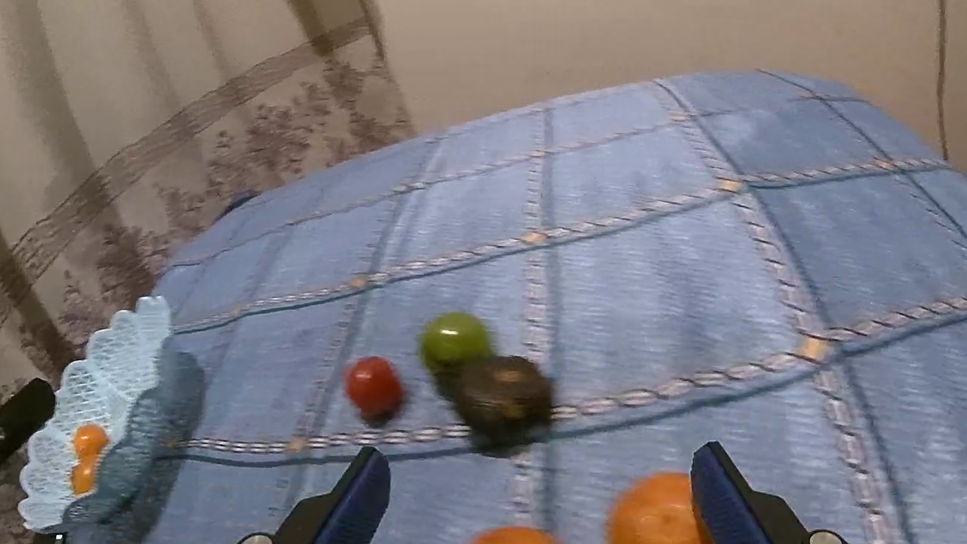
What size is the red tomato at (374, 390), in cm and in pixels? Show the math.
True size ≈ 2.9 cm
Endpoints: (359, 360), (387, 415)
Apparent size = √((387 − 359)² + (415 − 360)²) = 62 px
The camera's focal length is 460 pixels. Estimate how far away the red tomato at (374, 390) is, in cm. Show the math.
Depth = focal length × true size ÷ apparent size = 460 × 2.9 ÷ 62 = 21.5 cm
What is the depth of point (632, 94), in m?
0.433
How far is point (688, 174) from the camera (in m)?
0.286
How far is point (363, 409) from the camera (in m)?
0.207
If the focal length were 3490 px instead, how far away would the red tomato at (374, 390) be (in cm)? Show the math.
Depth = focal length × true size ÷ apparent size = 3490 × 2.9 ÷ 62 = 163.2 cm
